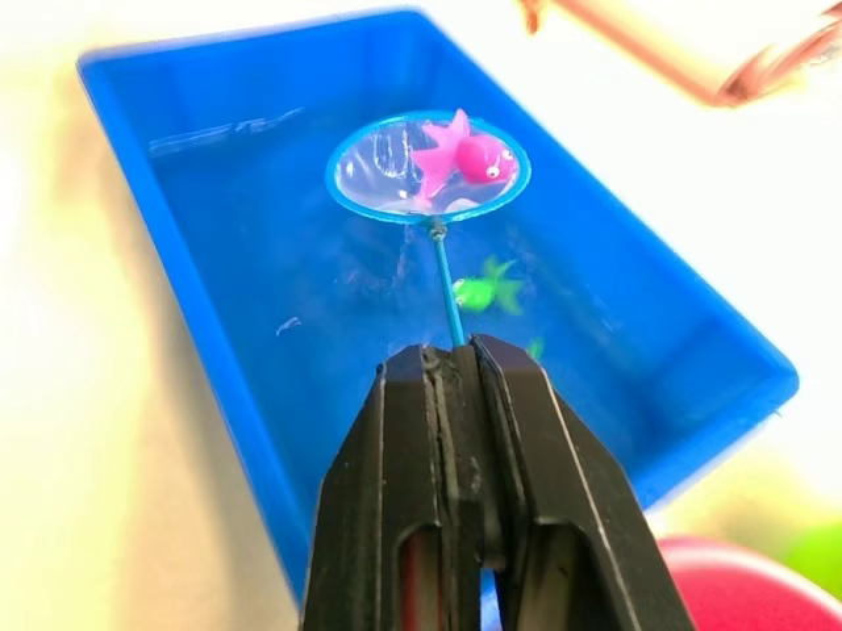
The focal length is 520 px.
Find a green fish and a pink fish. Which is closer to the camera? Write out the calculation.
Green fish: pixel (475, 292), depth: about 25.1 cm
Pink fish: pixel (483, 158), depth: about 20.3 cm
Depths: 20.3 < 25.1
Answer: pink fish
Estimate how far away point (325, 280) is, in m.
0.250
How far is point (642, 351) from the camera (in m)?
0.237
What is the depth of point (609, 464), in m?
0.063
